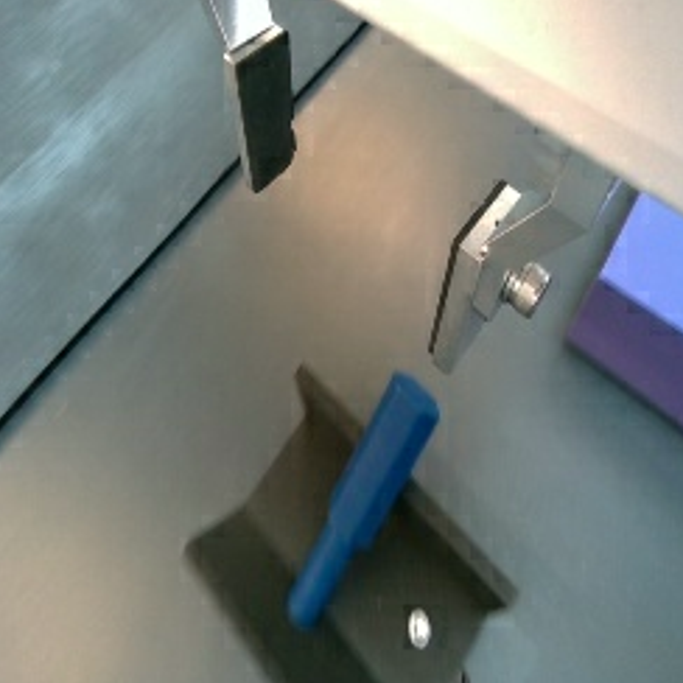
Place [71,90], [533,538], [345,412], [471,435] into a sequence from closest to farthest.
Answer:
[345,412] → [533,538] → [471,435] → [71,90]

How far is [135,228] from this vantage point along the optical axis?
295 millimetres

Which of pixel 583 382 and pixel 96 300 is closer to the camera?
pixel 583 382

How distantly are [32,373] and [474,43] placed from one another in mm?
303

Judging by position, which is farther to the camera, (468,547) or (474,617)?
(474,617)

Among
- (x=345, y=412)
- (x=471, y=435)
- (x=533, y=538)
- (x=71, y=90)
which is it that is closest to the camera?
(x=345, y=412)

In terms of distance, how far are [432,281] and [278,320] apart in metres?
0.101

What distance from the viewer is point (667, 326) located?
207 millimetres

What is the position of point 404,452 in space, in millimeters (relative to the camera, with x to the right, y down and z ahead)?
(24, 32, 170)

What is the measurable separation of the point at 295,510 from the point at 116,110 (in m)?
0.231

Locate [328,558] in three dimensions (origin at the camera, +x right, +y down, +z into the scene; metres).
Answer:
(-0.006, 0.071, 0.192)

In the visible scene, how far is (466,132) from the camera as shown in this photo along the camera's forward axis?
1.079ft

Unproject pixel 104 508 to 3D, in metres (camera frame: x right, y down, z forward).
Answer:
(-0.136, 0.072, 0.246)

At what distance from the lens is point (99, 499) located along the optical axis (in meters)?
0.248

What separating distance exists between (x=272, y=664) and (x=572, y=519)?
0.520ft

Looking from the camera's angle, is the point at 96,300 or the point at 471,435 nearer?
the point at 471,435

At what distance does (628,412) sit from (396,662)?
6.40 inches

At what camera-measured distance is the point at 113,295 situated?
29.2cm

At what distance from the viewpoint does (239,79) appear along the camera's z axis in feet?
0.444

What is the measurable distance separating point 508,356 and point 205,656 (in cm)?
20.6

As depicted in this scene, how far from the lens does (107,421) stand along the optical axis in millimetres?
265

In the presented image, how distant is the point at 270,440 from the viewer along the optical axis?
254mm

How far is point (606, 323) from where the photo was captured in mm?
230
